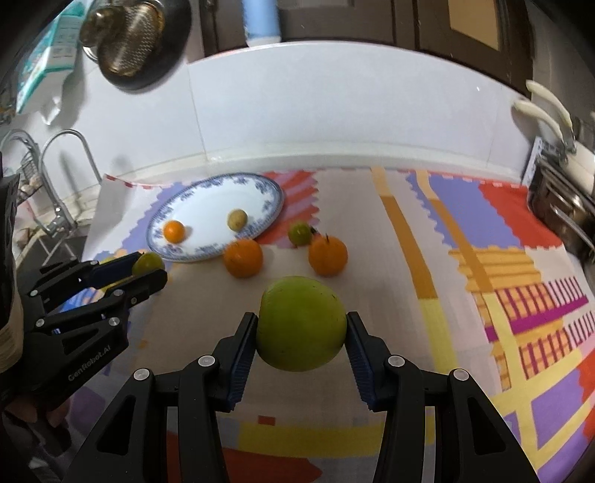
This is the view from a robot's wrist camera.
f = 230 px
| the big green apple distance from lens | 9cm |
| true width of the big green apple | 4cm |
